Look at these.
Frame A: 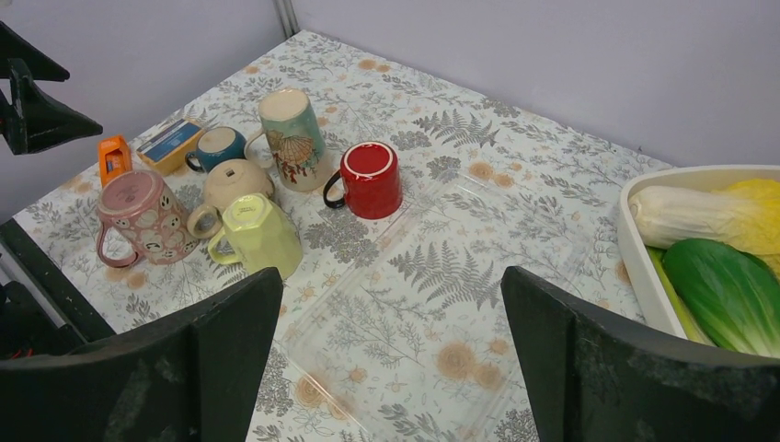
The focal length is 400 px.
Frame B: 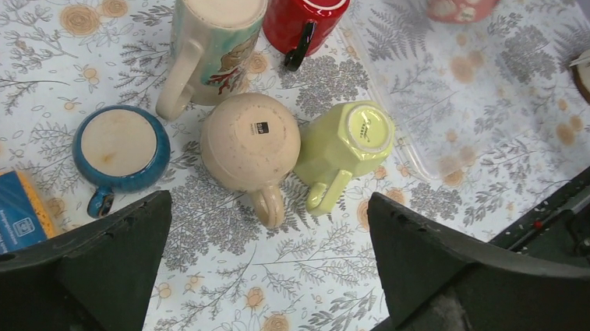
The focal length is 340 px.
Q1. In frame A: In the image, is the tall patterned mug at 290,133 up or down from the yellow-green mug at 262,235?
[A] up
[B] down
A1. [A] up

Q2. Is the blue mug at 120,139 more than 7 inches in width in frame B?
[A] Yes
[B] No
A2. [B] No

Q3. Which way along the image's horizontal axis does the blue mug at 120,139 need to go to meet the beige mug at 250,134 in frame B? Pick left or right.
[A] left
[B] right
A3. [B] right

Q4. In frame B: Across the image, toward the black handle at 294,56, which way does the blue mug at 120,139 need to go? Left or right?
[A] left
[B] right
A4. [B] right

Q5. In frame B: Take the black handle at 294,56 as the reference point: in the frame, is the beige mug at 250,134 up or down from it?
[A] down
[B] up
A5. [A] down

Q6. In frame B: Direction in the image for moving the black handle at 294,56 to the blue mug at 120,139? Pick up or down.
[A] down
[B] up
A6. [A] down

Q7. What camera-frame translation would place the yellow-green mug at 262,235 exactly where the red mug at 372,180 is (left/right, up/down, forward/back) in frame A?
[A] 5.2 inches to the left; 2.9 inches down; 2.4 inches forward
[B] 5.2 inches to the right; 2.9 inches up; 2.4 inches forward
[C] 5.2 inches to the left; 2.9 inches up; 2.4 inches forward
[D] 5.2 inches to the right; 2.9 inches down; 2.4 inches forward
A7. [B] 5.2 inches to the right; 2.9 inches up; 2.4 inches forward

